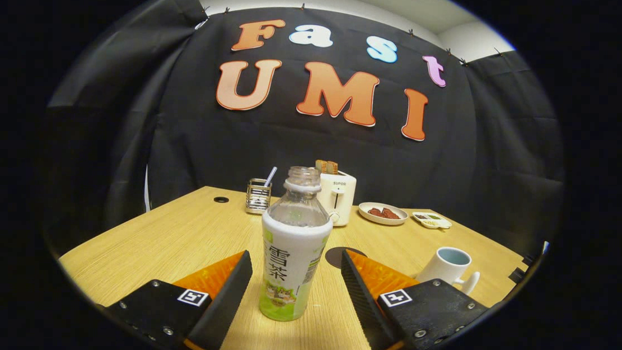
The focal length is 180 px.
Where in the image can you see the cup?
(447, 268)

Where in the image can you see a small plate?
(382, 213)

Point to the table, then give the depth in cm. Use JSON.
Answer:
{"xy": [160, 238], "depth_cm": 24.7}

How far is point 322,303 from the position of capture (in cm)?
18.8

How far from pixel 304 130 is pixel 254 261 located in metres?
0.592

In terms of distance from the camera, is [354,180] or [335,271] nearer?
[335,271]

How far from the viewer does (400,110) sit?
75.3 cm

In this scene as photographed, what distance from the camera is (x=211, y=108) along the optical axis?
68.0 centimetres

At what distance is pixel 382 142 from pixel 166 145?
0.996 m

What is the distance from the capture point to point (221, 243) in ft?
0.981

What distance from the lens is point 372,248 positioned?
37.1 centimetres

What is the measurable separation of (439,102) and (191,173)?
138.0 cm

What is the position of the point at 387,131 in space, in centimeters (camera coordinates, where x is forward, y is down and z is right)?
(75.7, -22.2, 34.7)

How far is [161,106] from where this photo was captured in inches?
23.98

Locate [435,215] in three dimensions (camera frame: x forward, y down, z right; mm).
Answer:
(635, 194, 534)

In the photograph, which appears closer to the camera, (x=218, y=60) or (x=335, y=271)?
(x=335, y=271)

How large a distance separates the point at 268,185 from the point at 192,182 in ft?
1.491

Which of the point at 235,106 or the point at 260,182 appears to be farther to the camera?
the point at 235,106

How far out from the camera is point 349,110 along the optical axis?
0.722m

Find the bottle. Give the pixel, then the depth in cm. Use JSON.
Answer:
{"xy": [294, 250], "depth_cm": 12.0}

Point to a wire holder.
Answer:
[258, 195]

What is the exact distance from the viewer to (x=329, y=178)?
457mm

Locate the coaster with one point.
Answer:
[338,256]
